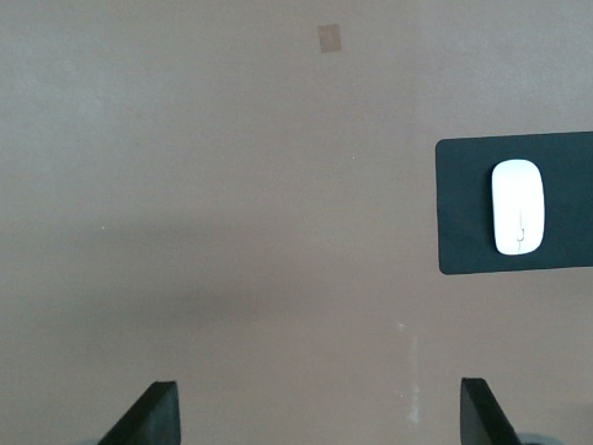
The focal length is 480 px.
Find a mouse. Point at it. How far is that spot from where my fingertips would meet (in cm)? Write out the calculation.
Where the fingertips would meet: pixel (322, 388), depth ≈ 16.4 cm
Mouse: pixel (516, 178), depth ≈ 54.6 cm
Forward = object depth − fingertip depth = 54.6 − 16.4 = 38.2 cm
Right of the fingertips ≈ 19.8 cm
Down from the fingertips ≈ -9.6 cm
Total distance = √(forward² + right² + down²) = √(38.2² + 19.8² + (-9.6)²) = 44.1 cm
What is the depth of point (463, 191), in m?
0.559
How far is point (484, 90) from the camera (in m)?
0.541
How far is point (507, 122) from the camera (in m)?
0.547
